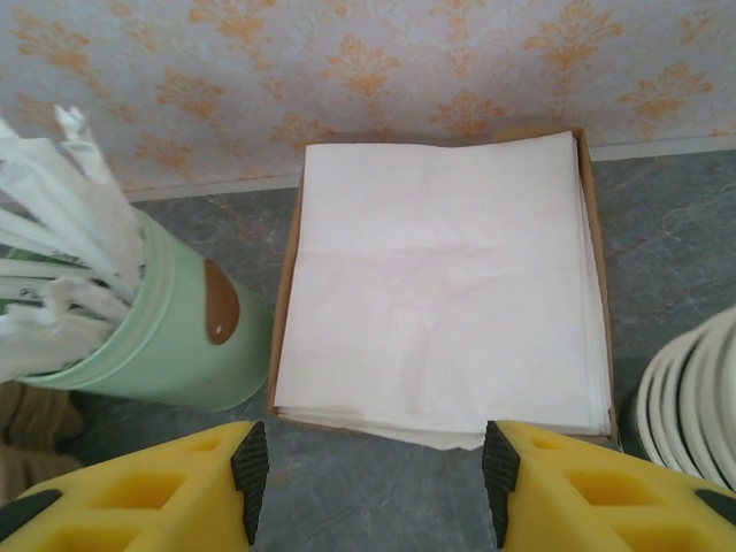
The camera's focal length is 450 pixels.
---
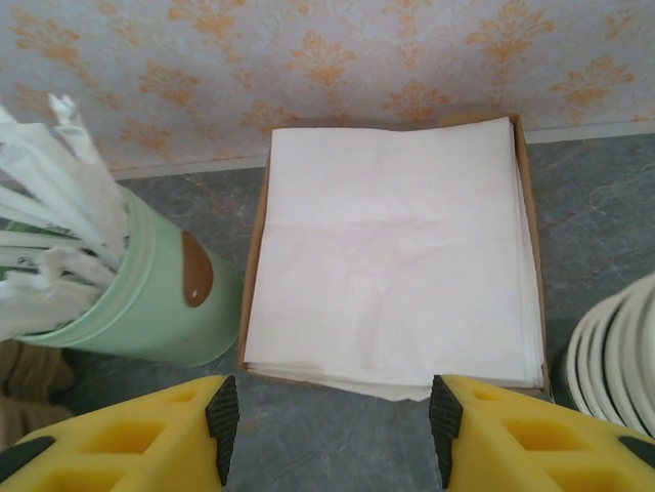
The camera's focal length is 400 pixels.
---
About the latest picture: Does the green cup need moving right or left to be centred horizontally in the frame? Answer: right
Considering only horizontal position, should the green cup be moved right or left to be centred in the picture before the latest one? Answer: right
